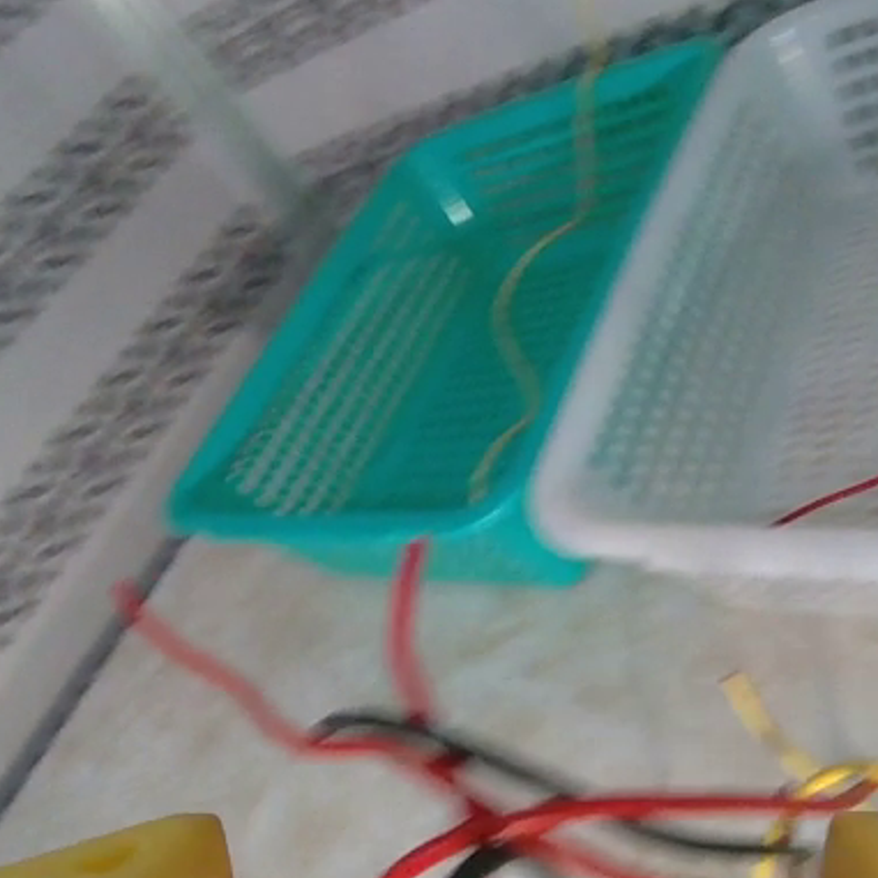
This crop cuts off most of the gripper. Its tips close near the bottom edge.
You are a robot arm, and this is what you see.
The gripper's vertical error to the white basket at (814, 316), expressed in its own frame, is 3.9 cm down.
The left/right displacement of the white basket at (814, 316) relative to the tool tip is 15.4 cm to the right.
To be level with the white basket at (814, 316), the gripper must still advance 40.2 cm.
